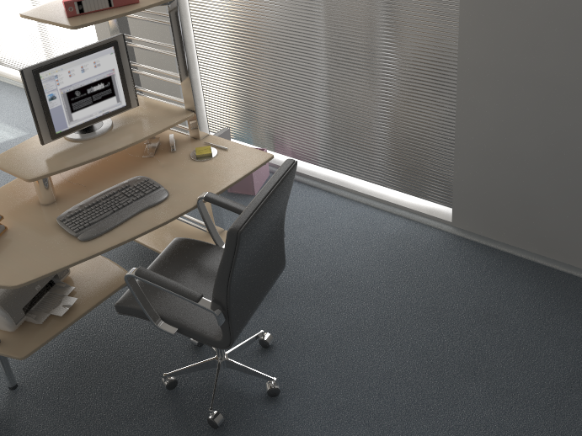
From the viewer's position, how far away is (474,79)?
356cm

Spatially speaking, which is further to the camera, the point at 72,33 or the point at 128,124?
the point at 72,33

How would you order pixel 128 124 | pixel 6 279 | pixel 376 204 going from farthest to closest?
1. pixel 376 204
2. pixel 128 124
3. pixel 6 279

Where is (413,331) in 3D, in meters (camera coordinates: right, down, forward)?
(0.56, 0.52, 3.52)

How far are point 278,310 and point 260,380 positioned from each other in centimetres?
46

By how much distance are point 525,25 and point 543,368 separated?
147 centimetres

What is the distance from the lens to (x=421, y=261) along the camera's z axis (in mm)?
3931

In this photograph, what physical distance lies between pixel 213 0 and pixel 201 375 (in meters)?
2.29

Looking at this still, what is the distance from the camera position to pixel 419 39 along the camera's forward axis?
12.2 feet

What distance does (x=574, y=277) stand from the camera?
3.74 meters

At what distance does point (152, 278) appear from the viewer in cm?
275

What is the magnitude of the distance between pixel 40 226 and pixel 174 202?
0.59 m

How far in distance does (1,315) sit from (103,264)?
1.90 ft

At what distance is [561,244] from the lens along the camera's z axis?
3748 millimetres

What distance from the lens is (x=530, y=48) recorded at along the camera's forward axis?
3.31m

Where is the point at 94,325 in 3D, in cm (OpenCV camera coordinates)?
(-98, 54, 371)

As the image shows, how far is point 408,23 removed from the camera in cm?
370

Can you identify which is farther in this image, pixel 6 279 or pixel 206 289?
pixel 206 289

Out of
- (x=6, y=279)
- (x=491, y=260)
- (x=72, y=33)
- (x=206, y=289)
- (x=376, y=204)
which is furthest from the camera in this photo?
(x=72, y=33)

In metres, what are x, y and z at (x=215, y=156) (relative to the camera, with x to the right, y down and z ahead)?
(-0.36, -0.29, 3.52)

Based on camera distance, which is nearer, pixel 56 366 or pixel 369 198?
pixel 56 366

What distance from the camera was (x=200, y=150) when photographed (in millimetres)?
3549

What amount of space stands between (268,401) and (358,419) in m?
0.39
